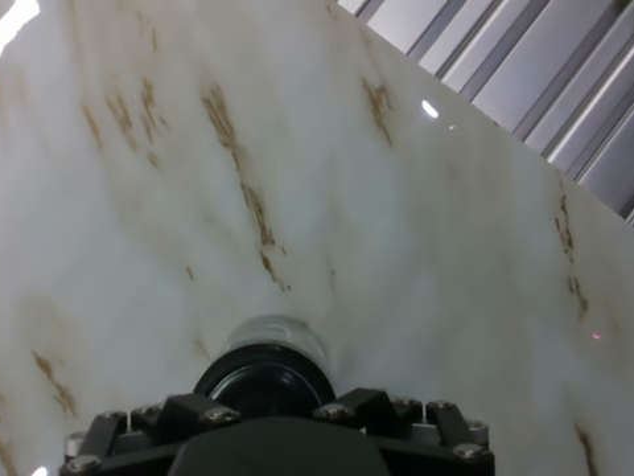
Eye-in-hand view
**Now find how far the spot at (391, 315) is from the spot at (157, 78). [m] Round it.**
0.20 metres.

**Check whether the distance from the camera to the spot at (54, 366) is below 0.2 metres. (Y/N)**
N.

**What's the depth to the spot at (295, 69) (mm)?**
362 millimetres.

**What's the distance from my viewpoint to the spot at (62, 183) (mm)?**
354 millimetres.

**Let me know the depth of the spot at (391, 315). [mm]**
363 millimetres.

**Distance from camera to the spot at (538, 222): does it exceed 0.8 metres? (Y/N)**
N.

